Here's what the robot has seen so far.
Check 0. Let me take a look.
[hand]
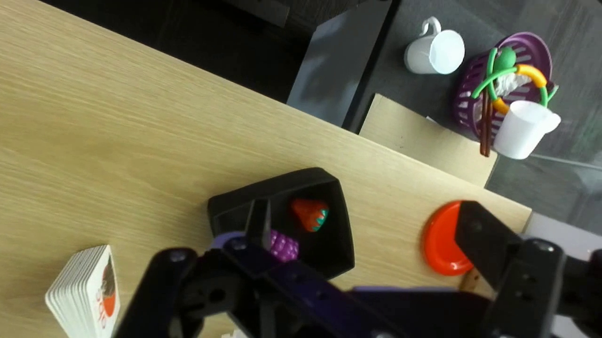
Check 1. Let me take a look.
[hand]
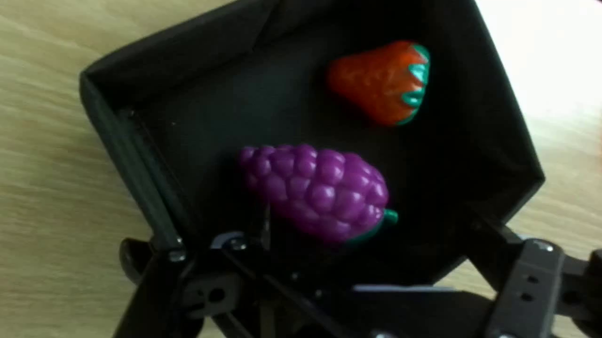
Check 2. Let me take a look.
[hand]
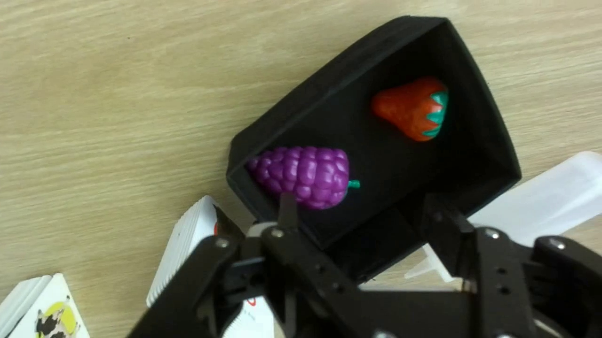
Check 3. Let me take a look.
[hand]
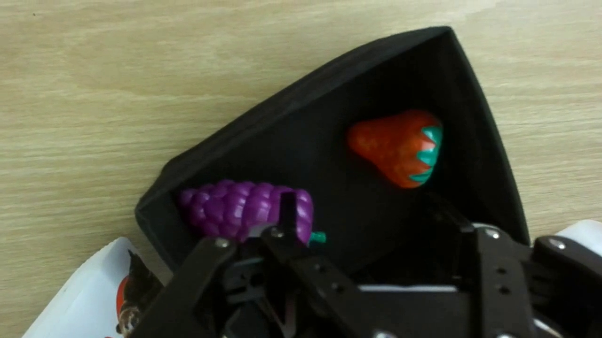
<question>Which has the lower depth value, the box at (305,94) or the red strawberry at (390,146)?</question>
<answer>The closer one is the box.</answer>
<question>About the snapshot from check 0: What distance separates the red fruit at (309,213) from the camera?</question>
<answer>Around 45.5 centimeters.</answer>
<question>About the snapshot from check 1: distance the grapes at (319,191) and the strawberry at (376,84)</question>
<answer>Around 7.1 centimeters, point to point.</answer>
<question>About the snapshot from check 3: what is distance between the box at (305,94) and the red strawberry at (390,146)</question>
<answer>Roughly 6.0 centimeters.</answer>
